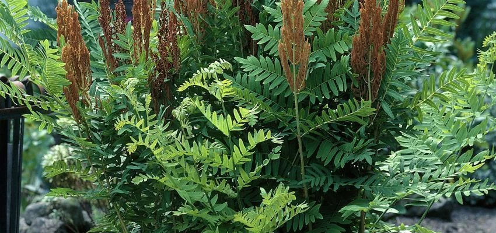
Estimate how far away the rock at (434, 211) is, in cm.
466.4
